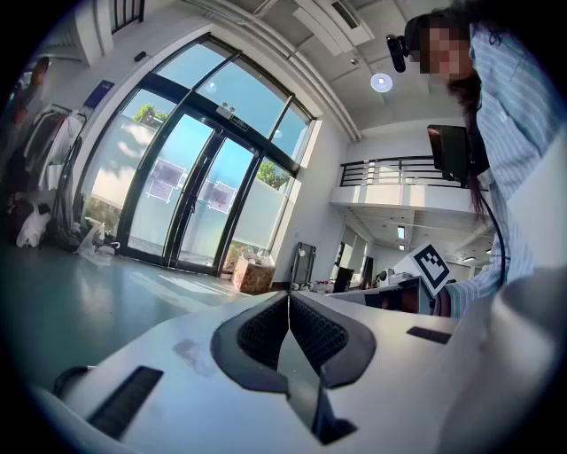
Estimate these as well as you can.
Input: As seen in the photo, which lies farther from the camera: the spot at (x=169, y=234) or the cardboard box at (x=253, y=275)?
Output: The cardboard box at (x=253, y=275).
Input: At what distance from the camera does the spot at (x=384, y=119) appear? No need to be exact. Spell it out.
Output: Two hundred ninety-six centimetres.
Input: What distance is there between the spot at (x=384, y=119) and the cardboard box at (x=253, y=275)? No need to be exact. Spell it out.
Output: Five hundred fifty-six centimetres.
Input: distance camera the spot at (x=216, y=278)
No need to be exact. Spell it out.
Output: Two hundred six centimetres.
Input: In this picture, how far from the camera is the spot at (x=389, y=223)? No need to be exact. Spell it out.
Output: Four hundred ten centimetres.
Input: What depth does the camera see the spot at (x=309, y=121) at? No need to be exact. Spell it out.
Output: Three hundred ten centimetres.
